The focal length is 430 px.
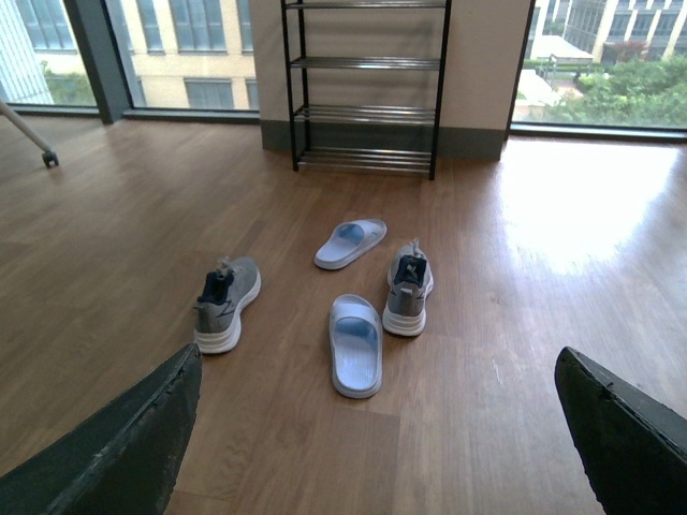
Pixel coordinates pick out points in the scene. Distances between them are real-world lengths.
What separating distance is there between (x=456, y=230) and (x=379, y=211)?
9.40 inches

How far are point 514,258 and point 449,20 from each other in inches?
29.34

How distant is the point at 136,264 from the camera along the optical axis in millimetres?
1053

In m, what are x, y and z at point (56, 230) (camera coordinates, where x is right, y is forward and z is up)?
(-0.806, 1.189, 0.091)

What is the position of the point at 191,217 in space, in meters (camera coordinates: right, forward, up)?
(-0.451, 1.265, 0.134)

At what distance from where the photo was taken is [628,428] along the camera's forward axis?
0.077 meters

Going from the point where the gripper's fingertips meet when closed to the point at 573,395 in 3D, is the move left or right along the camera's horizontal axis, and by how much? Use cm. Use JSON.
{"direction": "right", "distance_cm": 4.2}

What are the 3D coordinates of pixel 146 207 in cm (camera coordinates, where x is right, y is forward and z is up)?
(-61.0, 131.7, 17.0)

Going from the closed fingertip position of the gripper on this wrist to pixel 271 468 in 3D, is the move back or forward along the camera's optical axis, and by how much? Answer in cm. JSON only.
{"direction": "forward", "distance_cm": 51.7}

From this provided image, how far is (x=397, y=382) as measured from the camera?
2.449 ft

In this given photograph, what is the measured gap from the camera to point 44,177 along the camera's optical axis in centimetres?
149.8

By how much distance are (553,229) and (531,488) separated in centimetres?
81.5

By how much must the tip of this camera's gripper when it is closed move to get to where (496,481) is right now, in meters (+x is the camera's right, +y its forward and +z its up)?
(0.208, 0.499, -0.287)

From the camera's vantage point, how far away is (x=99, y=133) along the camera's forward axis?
6.413 feet

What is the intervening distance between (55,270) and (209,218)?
1.351 ft

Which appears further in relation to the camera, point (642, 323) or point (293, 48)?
point (293, 48)

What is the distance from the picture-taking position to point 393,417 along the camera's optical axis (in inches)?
27.05

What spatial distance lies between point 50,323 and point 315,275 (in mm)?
562

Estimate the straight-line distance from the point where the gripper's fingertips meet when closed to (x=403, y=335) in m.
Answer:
0.760

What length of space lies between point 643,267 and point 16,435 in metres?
1.333

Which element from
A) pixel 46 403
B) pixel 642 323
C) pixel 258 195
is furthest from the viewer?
pixel 258 195

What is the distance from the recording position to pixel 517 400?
71.0 centimetres

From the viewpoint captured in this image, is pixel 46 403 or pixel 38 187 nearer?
pixel 46 403

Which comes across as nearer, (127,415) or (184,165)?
(127,415)

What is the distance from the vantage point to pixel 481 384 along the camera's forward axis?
29.10 inches

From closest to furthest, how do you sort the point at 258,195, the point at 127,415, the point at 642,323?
the point at 127,415
the point at 642,323
the point at 258,195

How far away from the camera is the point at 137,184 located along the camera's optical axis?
1.467m
